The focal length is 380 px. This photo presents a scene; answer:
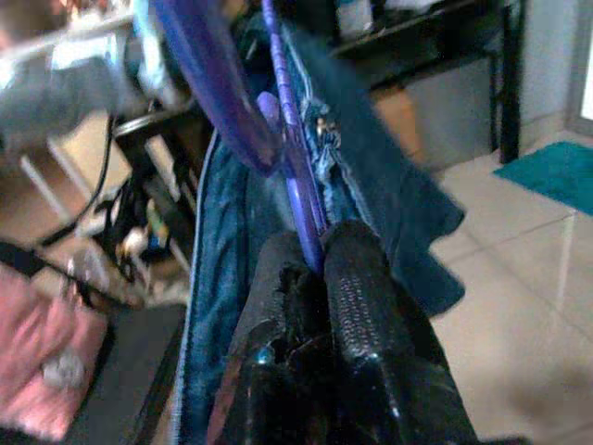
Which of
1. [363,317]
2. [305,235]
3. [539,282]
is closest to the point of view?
[363,317]

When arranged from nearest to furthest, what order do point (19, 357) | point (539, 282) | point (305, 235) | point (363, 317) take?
point (363, 317)
point (305, 235)
point (19, 357)
point (539, 282)

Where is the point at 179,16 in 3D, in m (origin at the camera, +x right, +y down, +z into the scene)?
(-0.022, -0.037, 0.069)

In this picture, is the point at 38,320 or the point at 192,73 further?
the point at 38,320

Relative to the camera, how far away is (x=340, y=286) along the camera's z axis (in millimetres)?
67

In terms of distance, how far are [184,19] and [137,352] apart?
878 millimetres

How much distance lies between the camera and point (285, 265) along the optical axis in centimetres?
7.6

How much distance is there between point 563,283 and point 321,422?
1164mm

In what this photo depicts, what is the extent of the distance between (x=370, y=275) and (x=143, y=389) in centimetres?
81.6

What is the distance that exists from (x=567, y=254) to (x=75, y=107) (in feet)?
4.00

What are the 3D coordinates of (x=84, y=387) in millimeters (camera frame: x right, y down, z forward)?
(-435, 351, 764)

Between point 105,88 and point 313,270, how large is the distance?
1.116ft

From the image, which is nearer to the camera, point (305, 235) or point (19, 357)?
point (305, 235)

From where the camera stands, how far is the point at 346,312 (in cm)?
6.1

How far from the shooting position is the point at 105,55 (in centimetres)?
32.5

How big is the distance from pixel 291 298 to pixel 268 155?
3.1 cm

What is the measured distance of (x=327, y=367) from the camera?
6.2cm

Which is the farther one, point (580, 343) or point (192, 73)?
point (580, 343)

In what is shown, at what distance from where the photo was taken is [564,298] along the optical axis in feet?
3.09

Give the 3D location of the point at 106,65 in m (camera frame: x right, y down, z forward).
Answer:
(-0.167, -0.134, 0.327)

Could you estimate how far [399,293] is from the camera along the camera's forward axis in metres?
0.07

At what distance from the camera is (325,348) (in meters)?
0.06

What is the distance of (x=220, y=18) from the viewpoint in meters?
0.07
